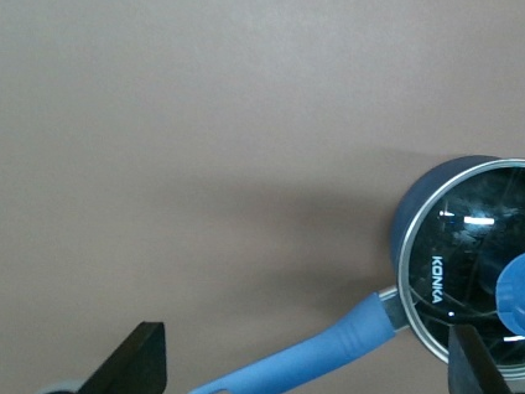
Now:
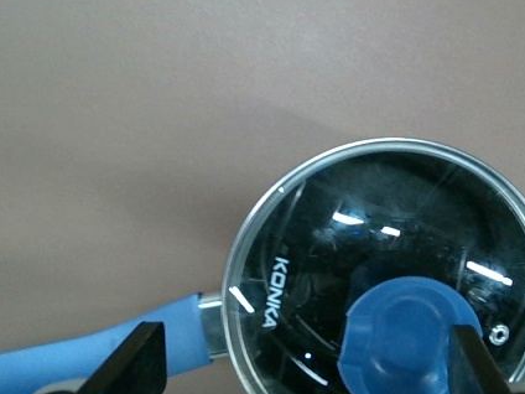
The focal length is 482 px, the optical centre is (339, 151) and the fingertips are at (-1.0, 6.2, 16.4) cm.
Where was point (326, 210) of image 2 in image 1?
[458, 218]
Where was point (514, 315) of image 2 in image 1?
out of view
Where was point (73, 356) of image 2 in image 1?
[316, 348]
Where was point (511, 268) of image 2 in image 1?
out of view
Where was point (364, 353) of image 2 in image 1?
[510, 303]
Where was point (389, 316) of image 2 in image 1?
[521, 277]
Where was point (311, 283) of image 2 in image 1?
[456, 268]
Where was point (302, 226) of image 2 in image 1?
[445, 233]
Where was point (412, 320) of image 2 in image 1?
out of view
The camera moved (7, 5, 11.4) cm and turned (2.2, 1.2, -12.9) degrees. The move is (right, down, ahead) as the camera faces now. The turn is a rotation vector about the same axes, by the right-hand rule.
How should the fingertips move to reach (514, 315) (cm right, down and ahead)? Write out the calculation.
In image 1: out of view, so can't triangulate
Depth by eye ~ 25.3 cm
Right of the camera = (x - centre x) * depth / focal length = (514 - 339) * 25.3 / 482 = 9.2 cm
Down from the camera = (y - centre y) * depth / focal length = (315 - 151) * 25.3 / 482 = 8.6 cm
Offset = (right, down, depth) - fingertips = (9.2, 8.6, 25.3) - (-1.0, 6.2, 16.4) = (10.2, 2.4, 8.9) cm
Between the fingers? no
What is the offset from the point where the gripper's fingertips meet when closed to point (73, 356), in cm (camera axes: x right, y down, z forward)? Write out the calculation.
In image 1: (316, 348)
Lens distortion: small
Without the rotation = (316, 348) rotated by (-2.2, -1.2, 12.9) degrees = (259, 359)
Disparity in x = 259 - 73 = 186 px
Pixels from centre = 259 - 339 = -80 px
Depth = (focal length * move right - pixels from centre * move ahead) / disparity = (482 * 7 - (-80) * 11.4) / 186 = (3374 - (-912)) / 186 = 4286 / 186 = 23.0 cm
Right of the camera ~ -12.9 cm
Down from the camera ~ 9.9 cm
Offset = (right, down, depth) - fingertips = (-12.9, 9.9, 23.0) - (-1.0, 6.2, 16.4) = (-11.9, 3.7, 6.6) cm
Between the fingers? no
